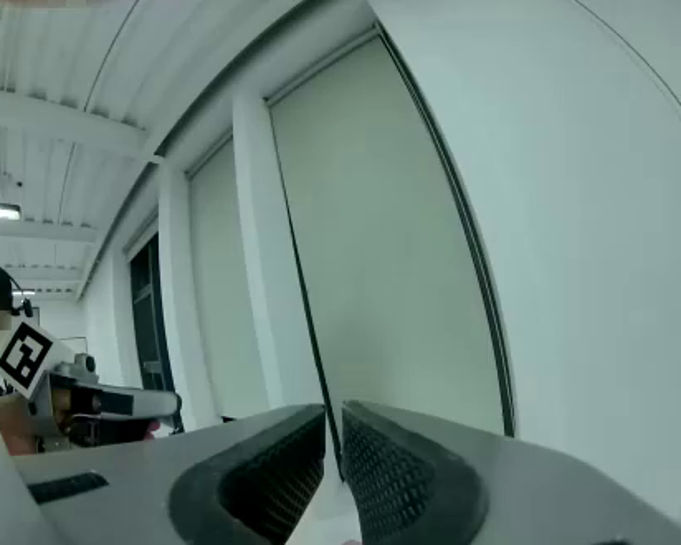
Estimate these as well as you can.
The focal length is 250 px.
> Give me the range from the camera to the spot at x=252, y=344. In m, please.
1.277 metres
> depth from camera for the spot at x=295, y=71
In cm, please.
118.9 centimetres
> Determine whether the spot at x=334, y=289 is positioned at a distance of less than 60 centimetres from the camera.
No
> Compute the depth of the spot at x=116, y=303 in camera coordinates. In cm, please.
238.7 centimetres
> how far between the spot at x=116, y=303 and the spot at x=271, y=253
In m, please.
2.794 metres
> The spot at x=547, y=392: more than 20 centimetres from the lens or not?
Yes
